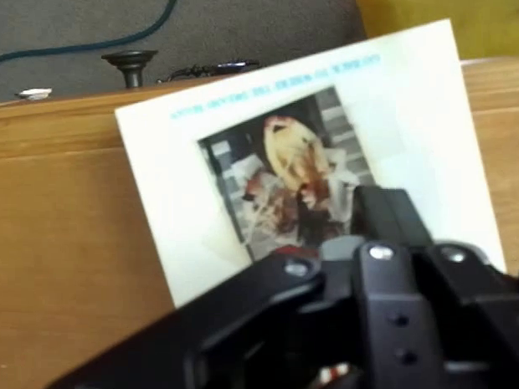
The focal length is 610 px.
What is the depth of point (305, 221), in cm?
19.2
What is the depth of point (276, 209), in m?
0.193
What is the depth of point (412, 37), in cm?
17.4
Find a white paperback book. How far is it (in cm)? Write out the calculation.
Location: (256, 146)
Edge pixels: (149, 225), (476, 143)
Size in the image = sqrt((476 - 149)^2 + (225 - 143)^2) = 337 px
Physical size ≈ 10.5 cm
Depth = focal length * physical size / size in the image = 610 * 10.5 / 337 = 19.0 cm
